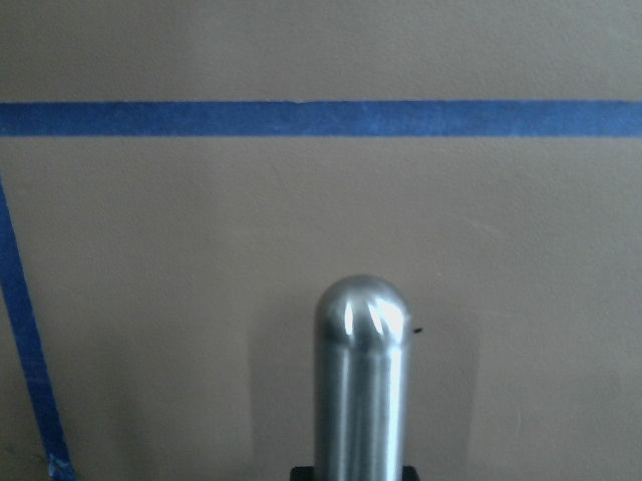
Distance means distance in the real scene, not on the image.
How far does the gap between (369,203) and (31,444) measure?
162mm

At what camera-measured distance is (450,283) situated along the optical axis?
0.15 metres

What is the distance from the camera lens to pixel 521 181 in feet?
0.44

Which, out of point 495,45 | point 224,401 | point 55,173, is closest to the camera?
point 495,45

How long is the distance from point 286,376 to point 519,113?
110mm

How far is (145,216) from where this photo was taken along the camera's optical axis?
0.15 m

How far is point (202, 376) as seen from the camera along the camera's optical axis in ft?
0.54

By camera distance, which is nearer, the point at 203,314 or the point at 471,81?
the point at 471,81

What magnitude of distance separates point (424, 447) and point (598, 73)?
0.13m

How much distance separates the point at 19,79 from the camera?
0.14m

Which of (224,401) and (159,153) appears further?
(224,401)

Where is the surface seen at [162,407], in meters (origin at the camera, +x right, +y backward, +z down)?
(-0.058, -0.170, 0.060)

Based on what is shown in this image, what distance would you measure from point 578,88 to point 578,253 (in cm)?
4.8

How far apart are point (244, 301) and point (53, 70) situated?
0.290ft

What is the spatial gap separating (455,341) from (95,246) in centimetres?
12.1

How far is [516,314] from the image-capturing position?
14.8 centimetres

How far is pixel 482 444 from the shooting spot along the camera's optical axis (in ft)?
0.54

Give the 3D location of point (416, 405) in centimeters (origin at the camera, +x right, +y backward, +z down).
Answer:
(3.3, -16.2, 5.6)

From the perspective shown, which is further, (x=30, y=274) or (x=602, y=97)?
(x=30, y=274)

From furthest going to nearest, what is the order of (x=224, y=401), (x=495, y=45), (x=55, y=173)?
1. (x=224, y=401)
2. (x=55, y=173)
3. (x=495, y=45)

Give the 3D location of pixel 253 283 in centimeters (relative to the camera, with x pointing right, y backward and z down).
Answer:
(-2.2, -15.1, 1.3)

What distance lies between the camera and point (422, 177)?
13.6 centimetres

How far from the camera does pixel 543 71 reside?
0.408ft
